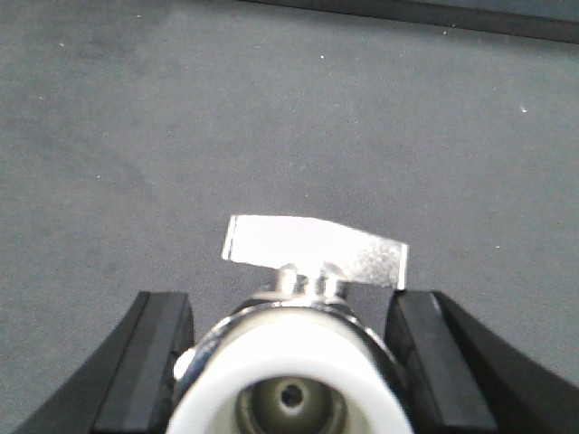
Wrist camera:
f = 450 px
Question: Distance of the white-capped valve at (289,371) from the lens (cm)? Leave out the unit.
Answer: 8.4

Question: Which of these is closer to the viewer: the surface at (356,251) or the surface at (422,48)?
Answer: surface at (356,251)

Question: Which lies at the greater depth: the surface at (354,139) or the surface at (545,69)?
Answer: surface at (545,69)

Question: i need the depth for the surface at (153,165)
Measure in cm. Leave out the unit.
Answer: 59.7

